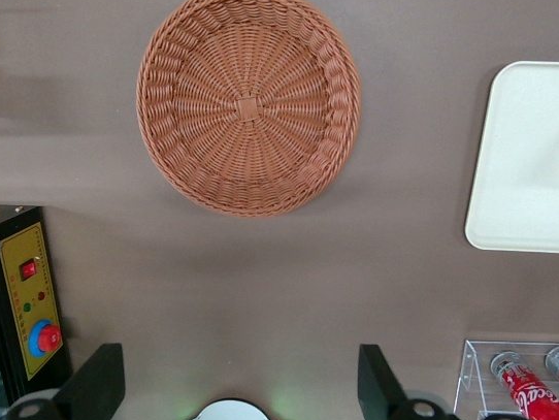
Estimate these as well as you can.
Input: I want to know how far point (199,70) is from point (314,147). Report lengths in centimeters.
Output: approx 19.0 centimeters
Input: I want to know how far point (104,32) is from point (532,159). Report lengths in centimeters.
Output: approx 62.7 centimeters
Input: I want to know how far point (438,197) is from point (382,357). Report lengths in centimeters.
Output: approx 50.8 centimeters
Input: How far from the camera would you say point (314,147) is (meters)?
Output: Somewhere near 0.573 meters.
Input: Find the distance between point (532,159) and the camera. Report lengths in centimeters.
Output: Close to 57.2 centimeters.
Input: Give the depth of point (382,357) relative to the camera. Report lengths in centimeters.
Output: That's 13.3 centimeters.
